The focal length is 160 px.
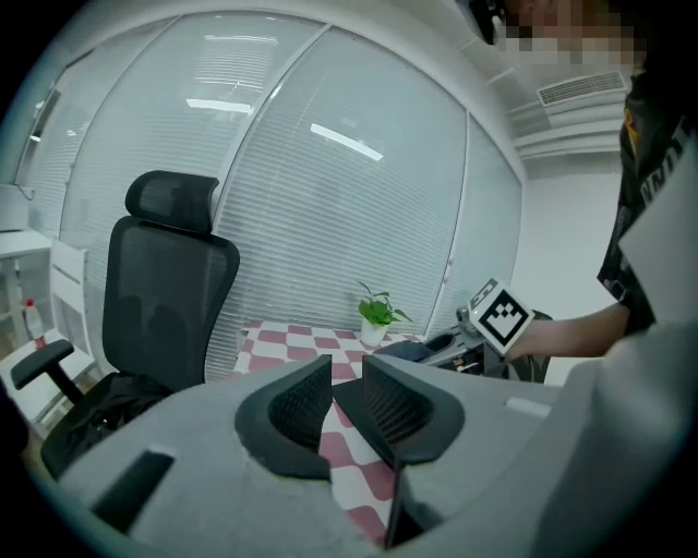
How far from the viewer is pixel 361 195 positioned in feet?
2.06

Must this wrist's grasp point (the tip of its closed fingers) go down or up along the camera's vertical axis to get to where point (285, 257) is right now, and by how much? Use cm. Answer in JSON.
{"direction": "up", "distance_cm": 12.3}

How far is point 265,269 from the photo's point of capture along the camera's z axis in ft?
1.84

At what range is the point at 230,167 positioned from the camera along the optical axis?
0.43 metres

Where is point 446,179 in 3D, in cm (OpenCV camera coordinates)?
(54.0, -54.1, 75.7)

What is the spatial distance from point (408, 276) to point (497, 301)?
2.038 feet

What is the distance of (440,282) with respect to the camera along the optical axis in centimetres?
85.0

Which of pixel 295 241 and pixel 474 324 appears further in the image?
pixel 295 241

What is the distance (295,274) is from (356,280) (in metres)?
0.25

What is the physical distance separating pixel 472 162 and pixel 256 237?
4.422ft

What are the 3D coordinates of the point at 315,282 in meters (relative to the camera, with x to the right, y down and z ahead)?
(-0.129, 0.024, 0.629)

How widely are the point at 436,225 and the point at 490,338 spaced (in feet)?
2.52

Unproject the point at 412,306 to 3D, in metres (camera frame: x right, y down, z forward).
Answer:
(0.328, 0.156, 0.810)

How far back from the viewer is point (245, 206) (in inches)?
19.66

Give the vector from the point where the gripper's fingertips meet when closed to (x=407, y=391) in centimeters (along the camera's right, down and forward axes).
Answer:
(1.9, -0.1, -4.6)

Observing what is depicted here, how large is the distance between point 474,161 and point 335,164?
1011mm

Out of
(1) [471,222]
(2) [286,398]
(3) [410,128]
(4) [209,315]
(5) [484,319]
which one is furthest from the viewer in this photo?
(1) [471,222]

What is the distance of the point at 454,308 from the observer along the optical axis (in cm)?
93.2

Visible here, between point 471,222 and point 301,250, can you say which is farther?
point 471,222

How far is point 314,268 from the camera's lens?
2.031ft

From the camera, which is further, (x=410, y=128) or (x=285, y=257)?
(x=410, y=128)

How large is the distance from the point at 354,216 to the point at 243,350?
588mm

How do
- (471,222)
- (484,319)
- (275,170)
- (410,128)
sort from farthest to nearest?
1. (471,222)
2. (410,128)
3. (275,170)
4. (484,319)

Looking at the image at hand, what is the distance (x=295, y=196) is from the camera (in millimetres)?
549

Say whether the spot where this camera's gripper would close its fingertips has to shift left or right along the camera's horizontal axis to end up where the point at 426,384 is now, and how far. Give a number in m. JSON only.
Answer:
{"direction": "right", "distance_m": 0.028}

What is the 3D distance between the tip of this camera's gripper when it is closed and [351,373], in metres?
0.35

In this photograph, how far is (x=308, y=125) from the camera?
1.653 ft
